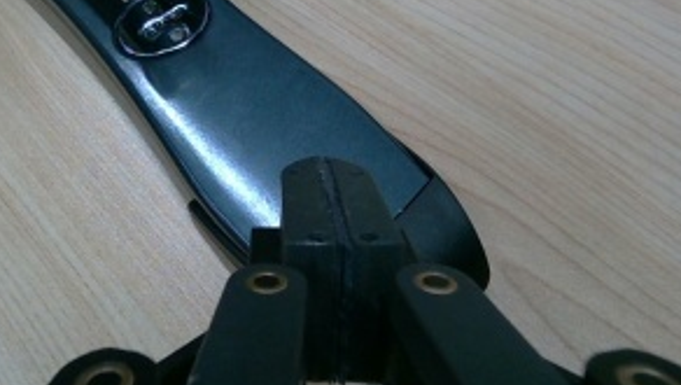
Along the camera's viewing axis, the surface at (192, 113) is 12.4 centimeters out.
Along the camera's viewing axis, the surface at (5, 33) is 14.9 centimeters out.
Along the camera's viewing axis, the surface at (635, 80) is 15.7 centimeters out.
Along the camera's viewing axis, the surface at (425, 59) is 15.5 centimeters out.
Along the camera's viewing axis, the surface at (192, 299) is 11.9 centimeters out.
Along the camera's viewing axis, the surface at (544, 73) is 15.6 centimeters out.
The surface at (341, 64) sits 15.3 centimeters from the camera.
